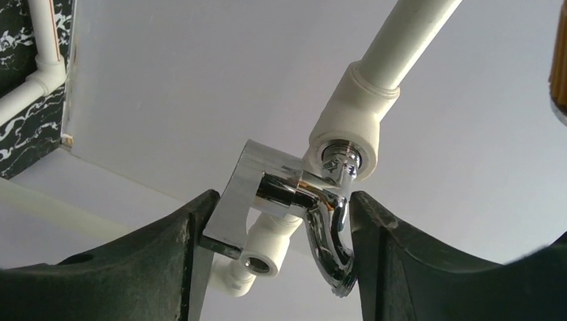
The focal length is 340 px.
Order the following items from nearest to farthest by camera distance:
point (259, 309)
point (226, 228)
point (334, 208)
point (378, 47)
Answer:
1. point (226, 228)
2. point (334, 208)
3. point (378, 47)
4. point (259, 309)

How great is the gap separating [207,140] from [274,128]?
0.441ft

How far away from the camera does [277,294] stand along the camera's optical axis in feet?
2.152

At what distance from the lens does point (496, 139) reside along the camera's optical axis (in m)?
0.567

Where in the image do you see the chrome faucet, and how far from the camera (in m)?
(324, 234), 0.138 m

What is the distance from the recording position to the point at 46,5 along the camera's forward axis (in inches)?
17.20

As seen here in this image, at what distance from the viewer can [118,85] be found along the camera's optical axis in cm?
62.6

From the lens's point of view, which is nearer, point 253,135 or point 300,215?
point 300,215

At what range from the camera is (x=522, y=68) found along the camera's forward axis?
1.647 feet

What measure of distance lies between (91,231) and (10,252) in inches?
8.90

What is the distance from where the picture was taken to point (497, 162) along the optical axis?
591mm

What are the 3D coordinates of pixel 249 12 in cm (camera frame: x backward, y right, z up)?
(-52.6, -5.3, 22.8)

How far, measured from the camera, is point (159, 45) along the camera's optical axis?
1.887ft

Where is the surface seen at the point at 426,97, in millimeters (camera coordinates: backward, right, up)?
(-550, 235, 104)

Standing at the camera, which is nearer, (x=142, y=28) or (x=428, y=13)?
(x=428, y=13)

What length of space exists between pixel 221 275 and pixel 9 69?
1.276 feet

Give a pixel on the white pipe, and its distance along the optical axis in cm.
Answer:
[409, 32], 15.9 cm

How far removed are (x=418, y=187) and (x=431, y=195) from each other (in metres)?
0.032

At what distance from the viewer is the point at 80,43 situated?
586 mm
